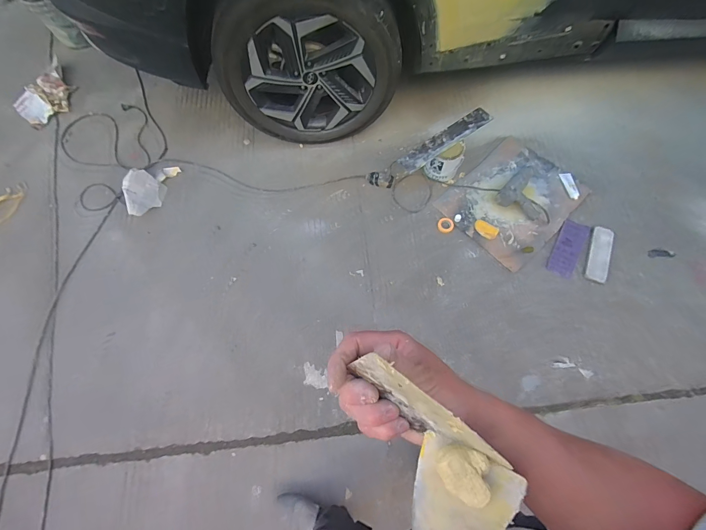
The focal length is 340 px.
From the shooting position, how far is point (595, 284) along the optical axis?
4.500ft

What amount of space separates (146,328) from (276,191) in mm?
780

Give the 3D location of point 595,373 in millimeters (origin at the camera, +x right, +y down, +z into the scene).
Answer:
(903, 401, 1257)

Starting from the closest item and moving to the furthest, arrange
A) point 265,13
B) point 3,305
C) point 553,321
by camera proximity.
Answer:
1. point 265,13
2. point 553,321
3. point 3,305

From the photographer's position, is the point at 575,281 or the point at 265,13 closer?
the point at 265,13

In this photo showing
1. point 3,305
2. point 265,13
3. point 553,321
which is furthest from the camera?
point 3,305

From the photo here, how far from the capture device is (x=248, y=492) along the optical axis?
1.148m

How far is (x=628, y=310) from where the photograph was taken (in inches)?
53.78

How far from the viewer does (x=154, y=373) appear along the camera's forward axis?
1276mm

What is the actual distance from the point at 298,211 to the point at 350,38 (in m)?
0.687

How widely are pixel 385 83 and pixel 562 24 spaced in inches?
26.44

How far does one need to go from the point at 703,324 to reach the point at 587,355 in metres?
0.566

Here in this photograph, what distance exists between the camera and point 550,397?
119.5cm

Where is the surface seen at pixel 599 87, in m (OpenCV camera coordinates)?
(1.105, -0.794, 1.512)

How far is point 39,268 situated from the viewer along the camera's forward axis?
4.892ft

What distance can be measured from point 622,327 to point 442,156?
3.213 feet

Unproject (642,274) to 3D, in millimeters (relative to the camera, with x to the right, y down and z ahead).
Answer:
(1205, 41, 1406)

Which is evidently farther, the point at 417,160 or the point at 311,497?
the point at 417,160

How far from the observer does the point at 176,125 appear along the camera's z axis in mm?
1698

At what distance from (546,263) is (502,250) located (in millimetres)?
179

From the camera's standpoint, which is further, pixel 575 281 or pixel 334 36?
pixel 575 281

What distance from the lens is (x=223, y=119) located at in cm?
169.2

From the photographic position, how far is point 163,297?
135.1 cm
